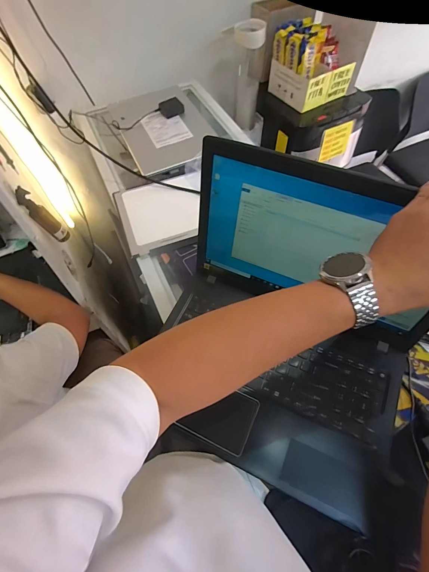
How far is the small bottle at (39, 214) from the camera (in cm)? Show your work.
Edges: (15, 189), (67, 240)
True size: about 17.1 cm
Size in the image = sqrt((67 - 15)^2 + (240 - 189)^2) = 73 px
Focal length: about 290 px
Distance = focal length * true size / size in the image = 290 * 17.1 / 73 = 67.9 cm
